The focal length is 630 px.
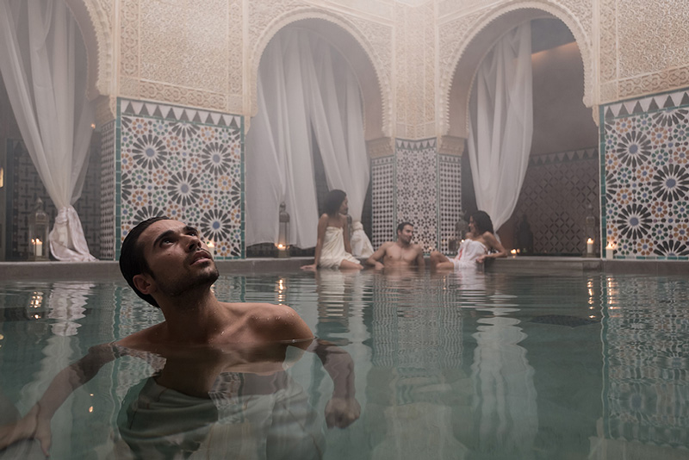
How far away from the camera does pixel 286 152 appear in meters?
6.32

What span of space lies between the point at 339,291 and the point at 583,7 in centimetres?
387

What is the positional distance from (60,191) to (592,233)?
453 centimetres

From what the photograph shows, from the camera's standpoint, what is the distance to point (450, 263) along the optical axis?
17.5ft

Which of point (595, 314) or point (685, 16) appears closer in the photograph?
point (595, 314)

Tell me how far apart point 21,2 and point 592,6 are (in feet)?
15.5

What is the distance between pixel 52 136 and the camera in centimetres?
494

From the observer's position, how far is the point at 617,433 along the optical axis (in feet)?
2.40

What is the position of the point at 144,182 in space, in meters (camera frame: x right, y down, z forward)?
(-1.62, -0.39, 5.12)

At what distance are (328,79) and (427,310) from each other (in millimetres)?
5015

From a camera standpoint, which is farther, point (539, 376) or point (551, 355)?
point (551, 355)

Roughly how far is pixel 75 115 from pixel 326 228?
2365 millimetres

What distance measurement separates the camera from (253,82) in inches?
225

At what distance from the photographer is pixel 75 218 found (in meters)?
5.04

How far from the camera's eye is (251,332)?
1376 mm

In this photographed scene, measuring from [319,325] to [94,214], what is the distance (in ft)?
17.1

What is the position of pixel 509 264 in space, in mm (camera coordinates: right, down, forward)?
(1497, 317, 5734)

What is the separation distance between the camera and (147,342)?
4.52 feet

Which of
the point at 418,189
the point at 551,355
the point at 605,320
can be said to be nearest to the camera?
the point at 551,355

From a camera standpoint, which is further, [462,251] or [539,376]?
[462,251]

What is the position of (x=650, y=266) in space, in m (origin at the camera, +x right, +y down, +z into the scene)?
(2.39, 0.29, 4.93)

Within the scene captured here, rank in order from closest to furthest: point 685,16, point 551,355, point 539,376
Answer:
point 539,376, point 551,355, point 685,16

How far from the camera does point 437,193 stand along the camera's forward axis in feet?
22.3
